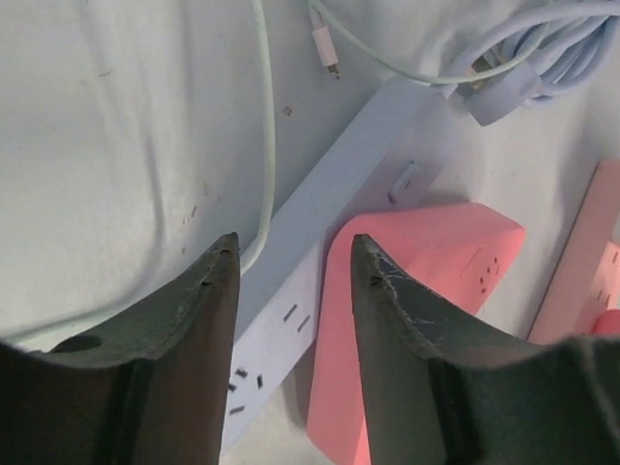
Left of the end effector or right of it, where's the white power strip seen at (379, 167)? right
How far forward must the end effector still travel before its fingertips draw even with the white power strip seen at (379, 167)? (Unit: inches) 2.2 in
